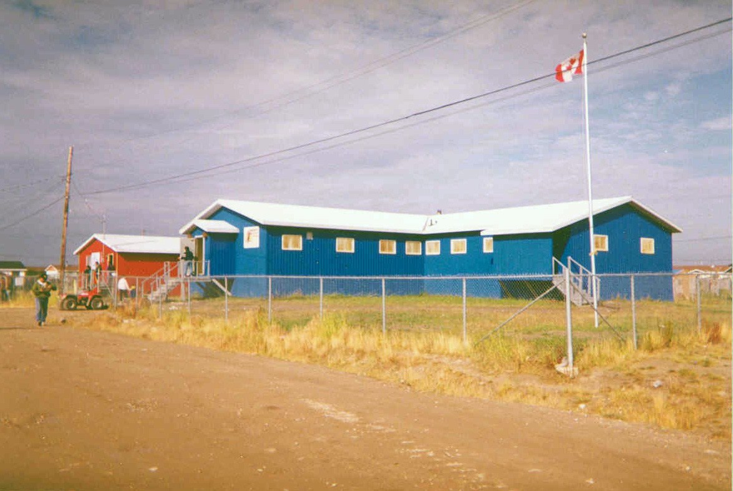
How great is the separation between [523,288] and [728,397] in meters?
22.9

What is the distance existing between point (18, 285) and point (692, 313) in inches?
1879

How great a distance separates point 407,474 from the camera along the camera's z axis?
616 centimetres

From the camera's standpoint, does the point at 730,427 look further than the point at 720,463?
Yes

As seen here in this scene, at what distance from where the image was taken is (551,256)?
3053 cm

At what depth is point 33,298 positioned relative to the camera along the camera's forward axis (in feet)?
118

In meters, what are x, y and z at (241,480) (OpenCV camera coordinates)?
(-1.17, 2.20, 5.90)

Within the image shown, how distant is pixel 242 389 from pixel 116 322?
13911mm

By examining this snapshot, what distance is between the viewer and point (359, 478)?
19.7 ft

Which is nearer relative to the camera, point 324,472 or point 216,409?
point 324,472

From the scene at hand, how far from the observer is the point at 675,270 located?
188 ft

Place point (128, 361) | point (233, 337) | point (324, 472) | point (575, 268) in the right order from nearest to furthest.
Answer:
1. point (324, 472)
2. point (128, 361)
3. point (233, 337)
4. point (575, 268)

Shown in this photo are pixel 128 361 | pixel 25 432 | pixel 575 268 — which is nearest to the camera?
pixel 25 432

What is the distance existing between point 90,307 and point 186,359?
18.9 m

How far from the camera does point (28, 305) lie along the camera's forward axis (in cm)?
3466

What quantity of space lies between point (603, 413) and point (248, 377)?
6.26 m

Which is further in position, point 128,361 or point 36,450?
point 128,361

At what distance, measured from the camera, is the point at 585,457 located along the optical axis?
6.89 metres

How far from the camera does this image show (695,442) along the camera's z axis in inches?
309

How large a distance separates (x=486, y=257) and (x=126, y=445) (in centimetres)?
3018

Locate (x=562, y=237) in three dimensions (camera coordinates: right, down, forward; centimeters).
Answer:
(974, -39, 3138)

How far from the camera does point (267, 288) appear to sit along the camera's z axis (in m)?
33.8

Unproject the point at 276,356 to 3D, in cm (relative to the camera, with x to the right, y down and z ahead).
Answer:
(-216, 267, 1520)
